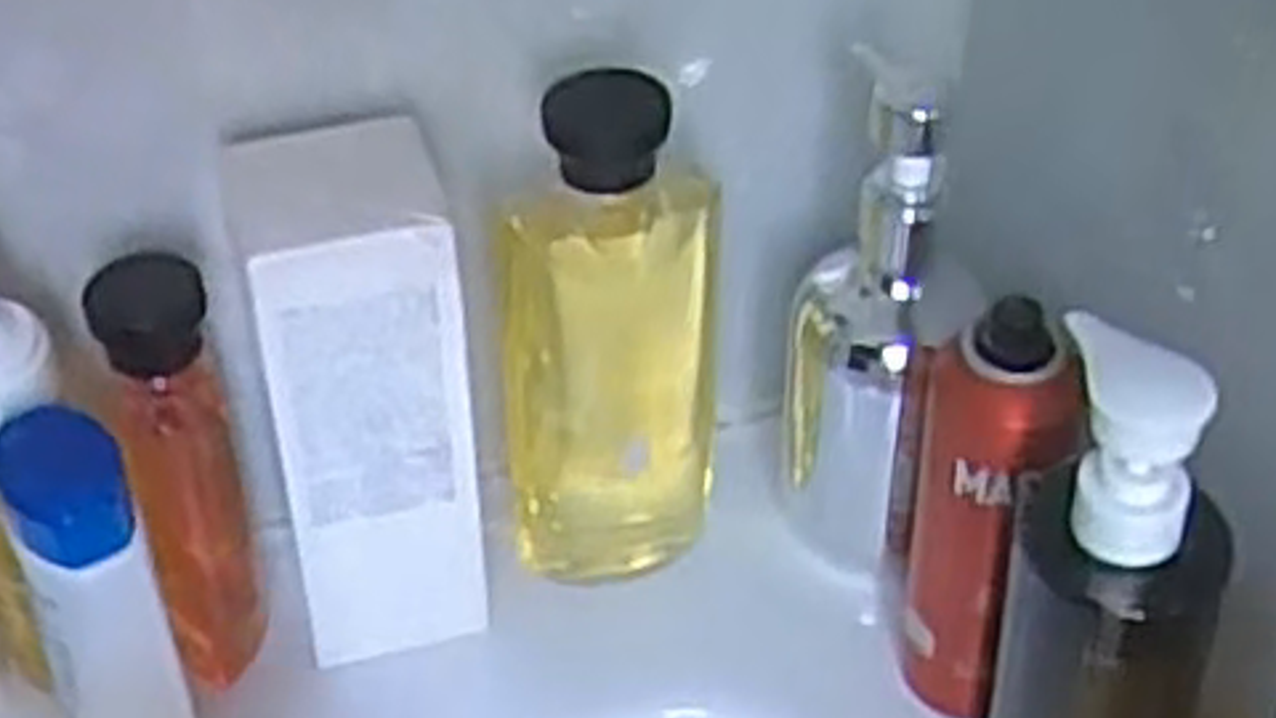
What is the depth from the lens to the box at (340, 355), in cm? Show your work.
Opposite edges: (317, 127), (426, 646)
True size across the line of sight ≈ 19.2 cm
Size in the image = √((426 - 317)² + (646 - 127)²) = 530 px
Focal length ≈ 1760 px
Distance = focal length · true size / size in the image = 1760 · 19.2 / 530 = 63.8 cm
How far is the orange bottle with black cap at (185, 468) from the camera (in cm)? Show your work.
Opposite edges: (129, 252), (232, 685)
True size across the line of sight ≈ 16.1 cm
Size in the image = √((232 - 129)² + (685 - 252)²) = 445 px
Distance = focal length · true size / size in the image = 1760 · 16.1 / 445 = 63.7 cm
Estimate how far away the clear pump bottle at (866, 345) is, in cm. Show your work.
Opposite edges: (939, 86), (825, 562)
True size across the line of sight ≈ 18.3 cm
Size in the image = √((939 - 825)² + (562 - 86)²) = 489 px
Distance = focal length · true size / size in the image = 1760 · 18.3 / 489 = 65.9 cm
